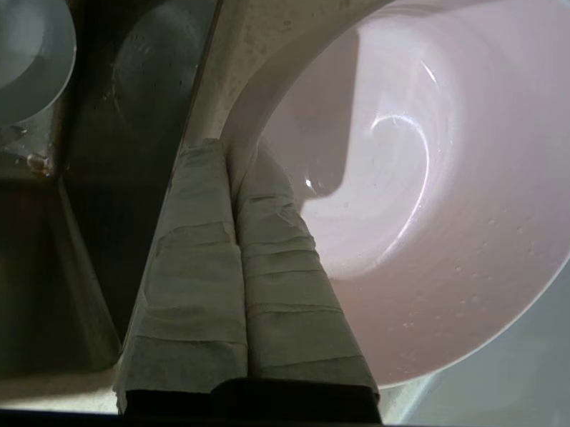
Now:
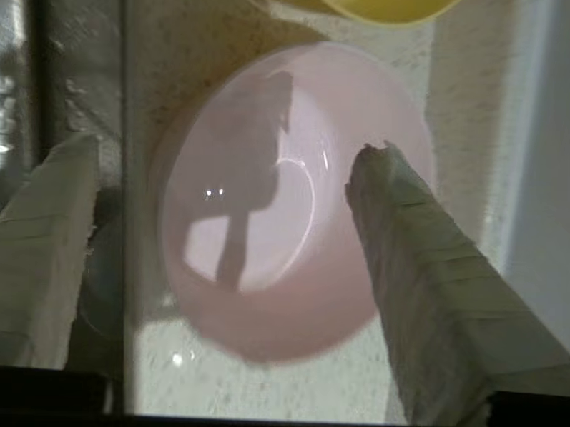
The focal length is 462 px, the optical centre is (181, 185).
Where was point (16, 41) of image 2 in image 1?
out of view
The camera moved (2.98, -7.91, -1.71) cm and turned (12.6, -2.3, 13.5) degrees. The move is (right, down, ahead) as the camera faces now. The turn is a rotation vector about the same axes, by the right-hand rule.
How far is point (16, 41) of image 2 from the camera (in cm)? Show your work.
In image 1: out of view, so can't triangulate
Depth ≈ 36.3 cm
